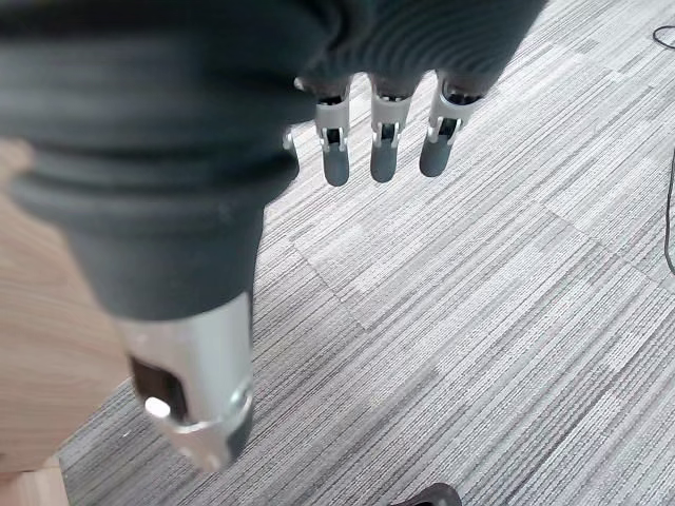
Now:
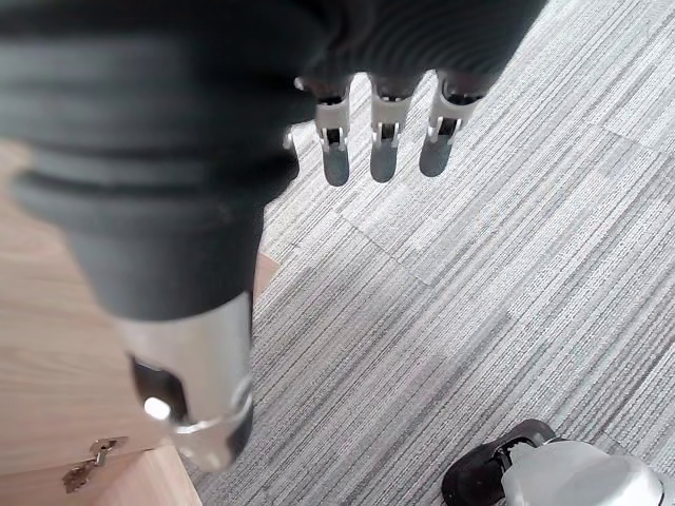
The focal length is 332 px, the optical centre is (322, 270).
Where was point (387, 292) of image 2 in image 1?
[324, 330]
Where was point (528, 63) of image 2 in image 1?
[489, 135]
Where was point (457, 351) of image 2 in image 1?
[381, 402]
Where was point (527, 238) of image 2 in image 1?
[464, 297]
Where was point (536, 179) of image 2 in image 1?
[479, 243]
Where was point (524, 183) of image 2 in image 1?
[468, 245]
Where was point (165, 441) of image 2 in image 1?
[50, 462]
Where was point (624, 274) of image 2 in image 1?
[545, 346]
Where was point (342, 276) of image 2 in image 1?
[281, 307]
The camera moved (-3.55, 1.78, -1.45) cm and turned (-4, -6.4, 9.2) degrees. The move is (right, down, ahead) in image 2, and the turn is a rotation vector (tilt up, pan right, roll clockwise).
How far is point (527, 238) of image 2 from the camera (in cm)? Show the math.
In image 1: (464, 297)
Lens distortion: small
With the camera's turn undone = (464, 297) rotated by (4, 6.4, -9.2) degrees = (511, 247)
Shift in x = 511 - 527 = -16 px
Pixels from centre = 511 - 322 = 189 px
Depth = (focal length × move right - pixels from centre × move ahead) / shift = (332 × (-3.55) - 189 × (-1.45)) / (-16) = (-1178.6 - (-274.05)) / (-16) = -904.55 / (-16) = 56.5 cm
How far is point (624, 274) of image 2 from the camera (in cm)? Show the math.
In image 1: (545, 346)
Lens distortion: small
With the camera's turn undone = (545, 346) rotated by (4, 6.4, -9.2) degrees = (609, 285)
Shift in x = 609 - 624 = -15 px
Pixels from centre = 609 - 322 = 287 px
Depth = (focal length × move right - pixels from centre × move ahead) / shift = (332 × (-3.55) - 287 × (-1.45)) / (-15) = (-1178.6 - (-416.15)) / (-15) = -762.45 / (-15) = 50.8 cm
